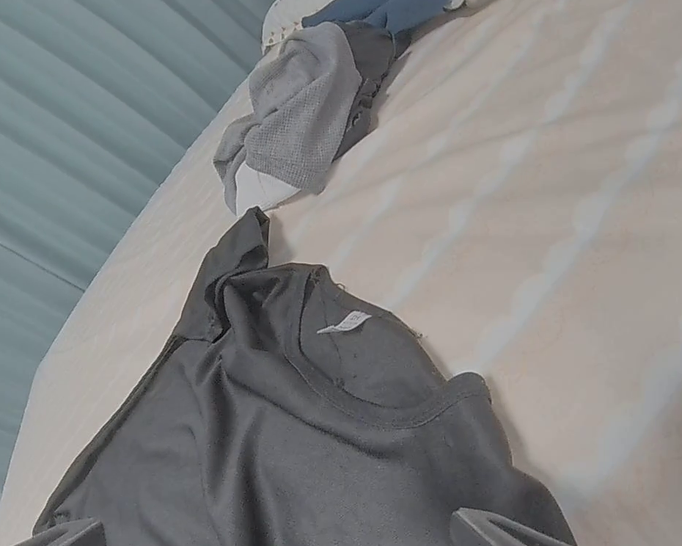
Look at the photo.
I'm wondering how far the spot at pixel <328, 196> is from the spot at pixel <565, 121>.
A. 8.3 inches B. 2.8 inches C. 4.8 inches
A. 8.3 inches
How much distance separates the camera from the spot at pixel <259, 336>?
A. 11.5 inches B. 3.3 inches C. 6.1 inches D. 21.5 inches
A. 11.5 inches
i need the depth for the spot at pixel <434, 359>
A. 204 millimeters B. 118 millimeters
A. 204 millimeters
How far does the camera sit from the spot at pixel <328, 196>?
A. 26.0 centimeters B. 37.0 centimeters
B. 37.0 centimeters
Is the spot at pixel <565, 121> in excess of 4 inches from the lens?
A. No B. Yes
B. Yes
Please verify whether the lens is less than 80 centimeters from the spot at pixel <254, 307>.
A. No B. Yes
B. Yes
